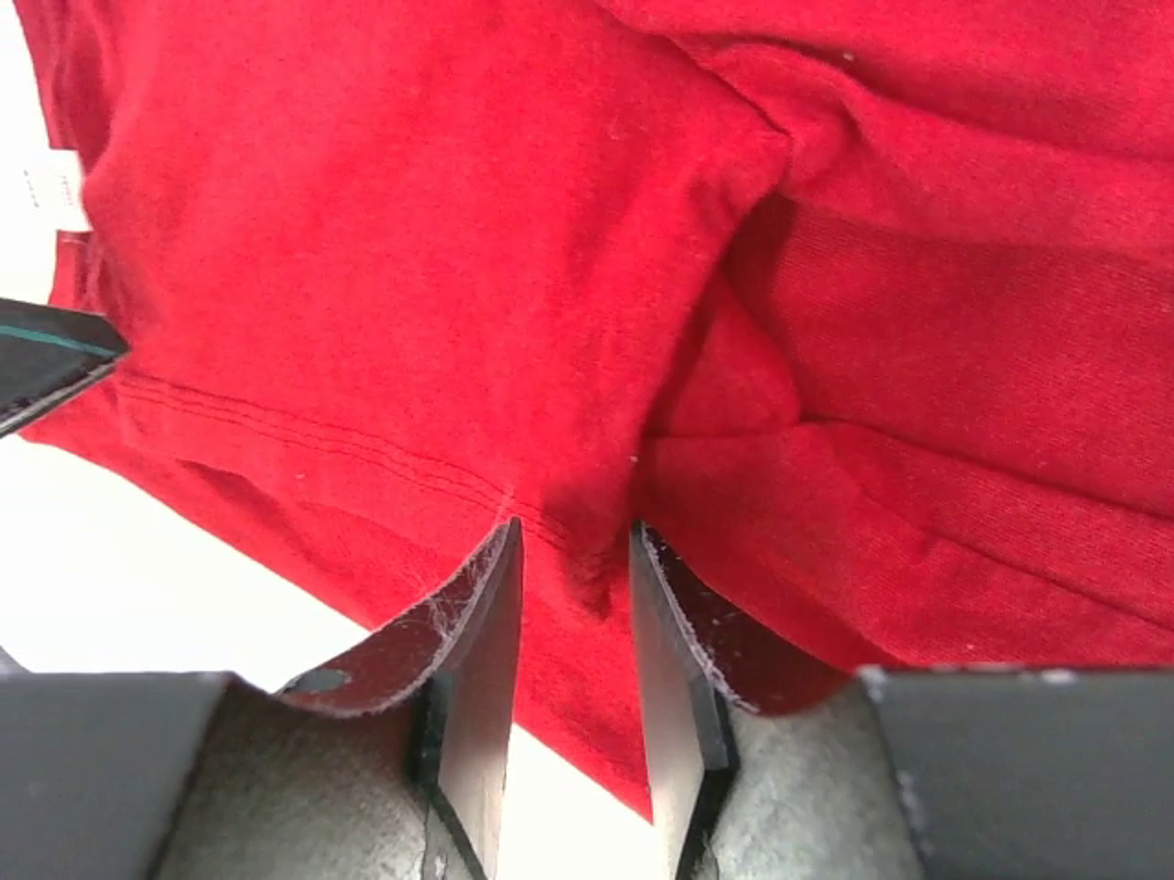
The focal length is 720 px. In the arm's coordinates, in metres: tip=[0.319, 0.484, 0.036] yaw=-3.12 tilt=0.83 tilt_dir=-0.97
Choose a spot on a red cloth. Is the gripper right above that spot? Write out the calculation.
Red cloth: pixel (797, 285)
Spot straight below the gripper: (583, 536)
Error right in the image ≈ 0.040 m
Error up in the image ≈ 0.052 m
Image right, in the arm's axes = (cos(yaw), sin(yaw)) = (cos(-3.12), sin(-3.12)) = (-1.000, -0.022)
Image up, in the arm's axes = (-sin(yaw), cos(yaw)) = (0.022, -1.000)
Move = error right · image right + error up · image up = 0.040 · (-1.000, -0.022) + 0.052 · (0.022, -1.000) = (-0.039, -0.053) m
Goal = tip + move = (0.319, 0.484) + (-0.039, -0.053) = (0.280, 0.431) m
Length of the move = √((-0.039)² + (-0.053)²) = 0.066 m
Lined up (within 0.02 m)? 0.066 ≥ 0.02, so no
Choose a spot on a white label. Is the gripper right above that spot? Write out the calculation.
White label: pixel (55, 169)
Spot straight below the gripper: (583, 536)
Error right in the image ≈ -0.195 m
Error up in the image ≈ 0.093 m
Image right, in the arm's axes = (cos(yaw), sin(yaw)) = (cos(-3.12), sin(-3.12)) = (-1.000, -0.022)
Image up, in the arm's axes = (-sin(yaw), cos(yaw)) = (0.022, -1.000)
Move = error right · image right + error up · image up = -0.195 · (-1.000, -0.022) + 0.093 · (0.022, -1.000) = (0.197, -0.089) m
Goal = tip + move = (0.319, 0.484) + (0.197, -0.089) = (0.516, 0.395) m
Length of the move = √(0.197² + (-0.089)²) = 0.216 m
Lined up (within 0.02 m)? 0.216 ≥ 0.02, so no
